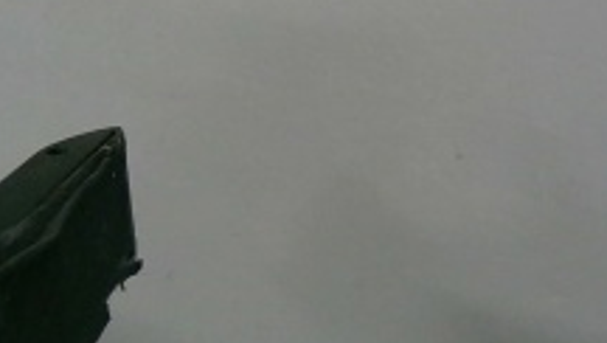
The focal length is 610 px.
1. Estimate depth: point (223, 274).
14.1 cm
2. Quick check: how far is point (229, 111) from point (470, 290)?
7.5 cm
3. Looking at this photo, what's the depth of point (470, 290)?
13.5 cm
